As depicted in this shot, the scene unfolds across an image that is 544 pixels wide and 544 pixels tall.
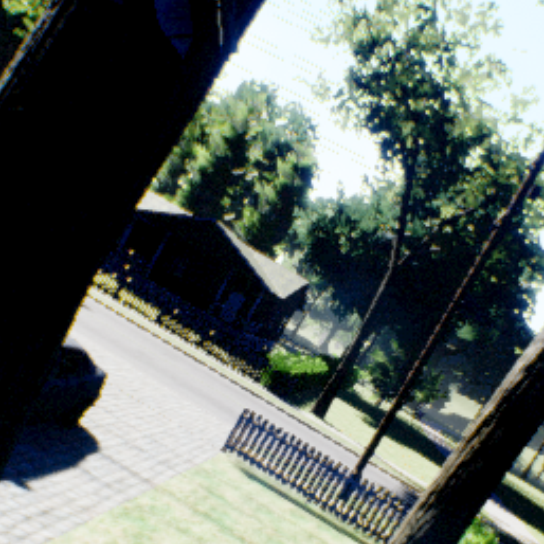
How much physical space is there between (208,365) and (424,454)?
22536mm

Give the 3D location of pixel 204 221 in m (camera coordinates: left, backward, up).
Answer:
(4.30, -46.18, 2.90)

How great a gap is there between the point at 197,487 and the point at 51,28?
11.3m

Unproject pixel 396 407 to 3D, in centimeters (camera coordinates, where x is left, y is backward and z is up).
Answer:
(-350, -1824, -384)

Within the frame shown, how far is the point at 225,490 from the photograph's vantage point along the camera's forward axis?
13.7 metres

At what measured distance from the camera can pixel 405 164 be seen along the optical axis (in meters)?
35.9

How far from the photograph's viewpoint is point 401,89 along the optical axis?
113ft

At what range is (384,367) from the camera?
67201mm

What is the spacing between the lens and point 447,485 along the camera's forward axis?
644 centimetres

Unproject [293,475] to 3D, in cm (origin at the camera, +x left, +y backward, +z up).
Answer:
(-61, -1779, -562)

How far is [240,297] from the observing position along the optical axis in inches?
1977

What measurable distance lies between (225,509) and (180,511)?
153cm

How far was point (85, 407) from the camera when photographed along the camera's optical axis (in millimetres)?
12571

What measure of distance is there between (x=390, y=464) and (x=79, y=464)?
72.2 feet

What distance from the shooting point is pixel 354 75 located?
36.1 m

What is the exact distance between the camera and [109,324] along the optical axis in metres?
26.5
